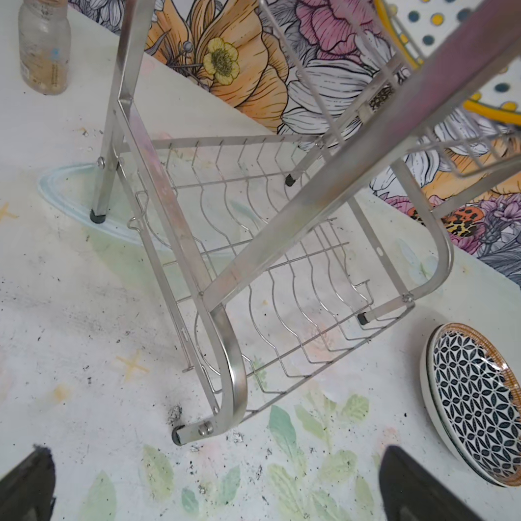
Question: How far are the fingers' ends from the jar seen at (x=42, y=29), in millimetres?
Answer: 423 mm

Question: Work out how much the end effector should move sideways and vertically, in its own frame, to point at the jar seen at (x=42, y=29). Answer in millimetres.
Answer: 183 mm to the left; 151 mm up

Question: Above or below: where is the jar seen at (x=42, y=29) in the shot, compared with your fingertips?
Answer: above

